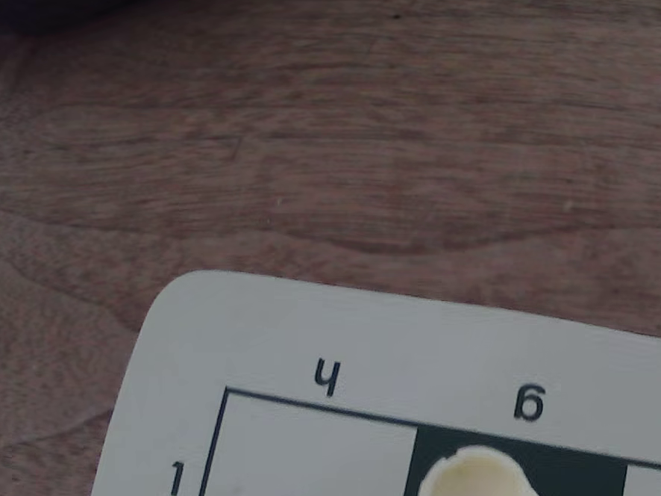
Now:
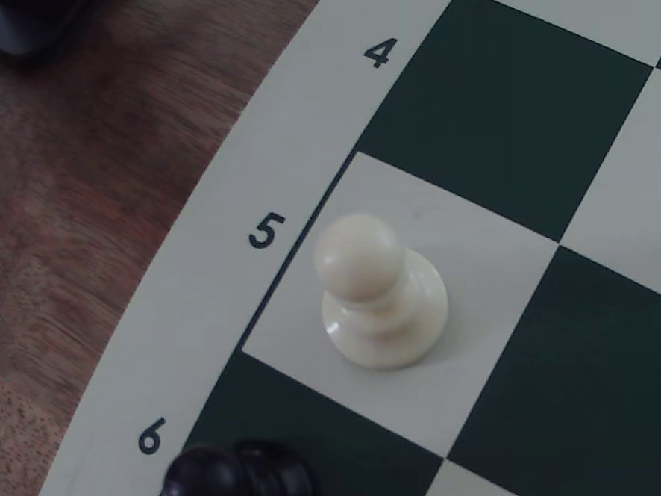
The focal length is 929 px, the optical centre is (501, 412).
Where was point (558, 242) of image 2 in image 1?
out of view
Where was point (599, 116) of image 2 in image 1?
out of view
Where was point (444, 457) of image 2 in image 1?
out of view
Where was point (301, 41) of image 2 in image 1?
out of view
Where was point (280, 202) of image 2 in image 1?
out of view
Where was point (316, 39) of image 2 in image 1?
out of view
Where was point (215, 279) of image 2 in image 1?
out of view
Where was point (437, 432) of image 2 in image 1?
out of view
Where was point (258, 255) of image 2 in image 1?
out of view
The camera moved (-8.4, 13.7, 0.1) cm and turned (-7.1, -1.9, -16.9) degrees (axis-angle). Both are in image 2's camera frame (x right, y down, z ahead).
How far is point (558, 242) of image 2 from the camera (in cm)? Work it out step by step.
Same point in image 1: out of view, so can't triangulate
Depth ≈ 14.2 cm
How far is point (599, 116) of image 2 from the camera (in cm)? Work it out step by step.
Same point in image 1: out of view, so can't triangulate
Depth ≈ 14.5 cm
